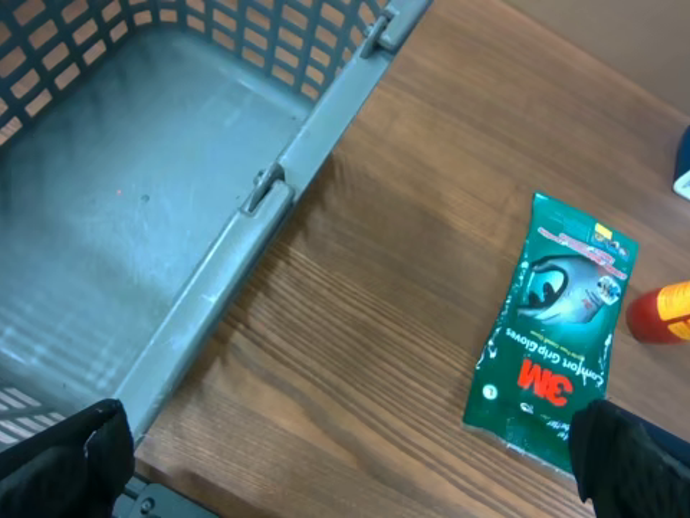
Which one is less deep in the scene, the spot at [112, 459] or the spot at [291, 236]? The spot at [112, 459].
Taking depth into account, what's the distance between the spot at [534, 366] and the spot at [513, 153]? 264 mm.
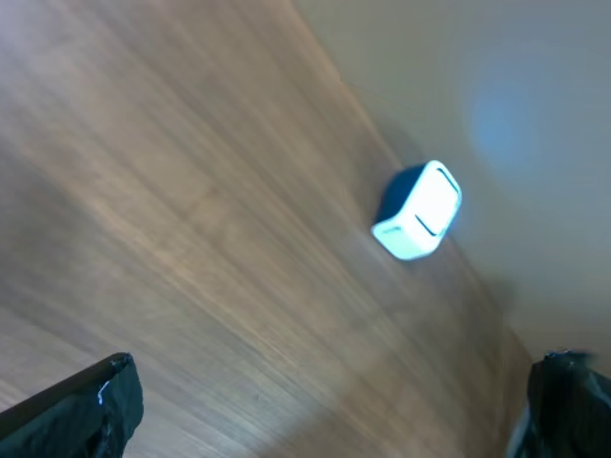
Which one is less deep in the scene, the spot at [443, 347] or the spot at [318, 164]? The spot at [318, 164].
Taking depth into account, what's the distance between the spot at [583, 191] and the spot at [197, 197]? 516 mm.
